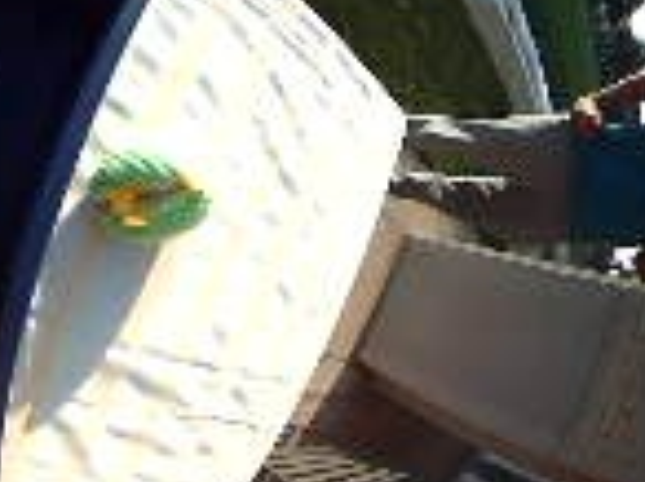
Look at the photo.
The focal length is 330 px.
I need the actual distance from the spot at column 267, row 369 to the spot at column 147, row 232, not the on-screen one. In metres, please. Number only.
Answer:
0.26
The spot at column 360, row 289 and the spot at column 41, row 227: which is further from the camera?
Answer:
spot at column 360, row 289
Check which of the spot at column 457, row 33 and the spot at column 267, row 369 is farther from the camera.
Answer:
spot at column 457, row 33
